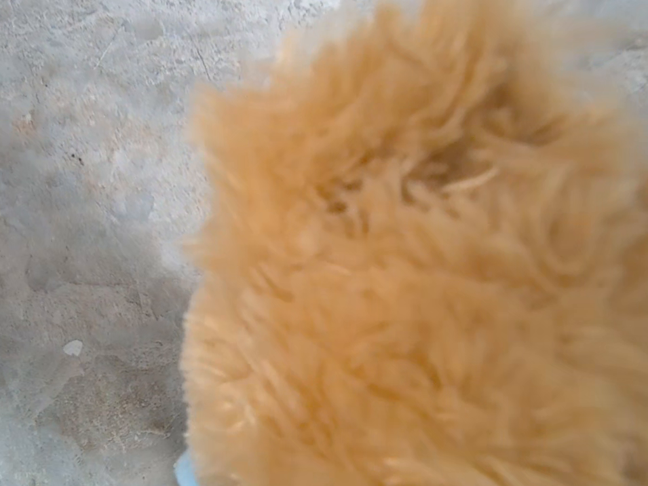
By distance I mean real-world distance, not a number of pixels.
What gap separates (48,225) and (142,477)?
119 mm

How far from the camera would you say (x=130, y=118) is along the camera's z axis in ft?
0.720

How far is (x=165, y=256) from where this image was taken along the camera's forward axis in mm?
195

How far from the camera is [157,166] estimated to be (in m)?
0.209

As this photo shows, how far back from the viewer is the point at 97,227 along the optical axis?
0.205 meters

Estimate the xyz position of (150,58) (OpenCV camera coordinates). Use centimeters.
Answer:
(-8.4, -8.0, 22.8)

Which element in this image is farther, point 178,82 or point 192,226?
point 178,82

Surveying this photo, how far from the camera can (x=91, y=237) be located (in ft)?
0.670

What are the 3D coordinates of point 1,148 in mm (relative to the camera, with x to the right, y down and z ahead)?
(-163, -44, 229)

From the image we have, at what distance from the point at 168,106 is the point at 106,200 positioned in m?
0.049

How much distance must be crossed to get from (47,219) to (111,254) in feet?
0.134

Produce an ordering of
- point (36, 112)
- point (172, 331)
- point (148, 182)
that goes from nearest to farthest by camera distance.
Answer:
point (172, 331) → point (148, 182) → point (36, 112)

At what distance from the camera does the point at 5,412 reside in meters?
0.186

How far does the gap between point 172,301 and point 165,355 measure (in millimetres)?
21

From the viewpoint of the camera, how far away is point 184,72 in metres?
0.221

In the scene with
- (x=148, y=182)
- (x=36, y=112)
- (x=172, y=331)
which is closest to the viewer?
(x=172, y=331)

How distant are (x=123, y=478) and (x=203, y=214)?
107 millimetres

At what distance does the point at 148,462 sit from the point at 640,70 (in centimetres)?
22.8

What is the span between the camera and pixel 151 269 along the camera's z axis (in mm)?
194

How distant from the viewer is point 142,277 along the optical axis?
0.636 feet

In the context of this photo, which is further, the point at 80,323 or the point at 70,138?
the point at 70,138

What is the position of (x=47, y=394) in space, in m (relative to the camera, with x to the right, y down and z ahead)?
(-0.122, 0.062, 0.185)
